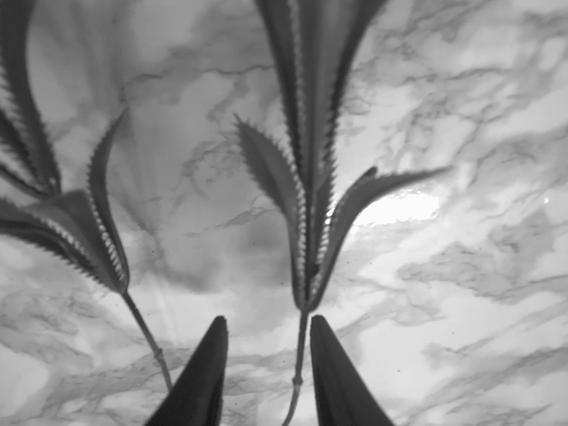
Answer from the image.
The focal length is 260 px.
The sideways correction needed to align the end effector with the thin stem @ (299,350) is 1.7 centimeters to the right.
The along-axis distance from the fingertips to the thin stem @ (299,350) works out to 1.5 centimeters.
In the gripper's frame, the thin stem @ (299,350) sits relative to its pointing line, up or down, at 3.6 centimeters down.
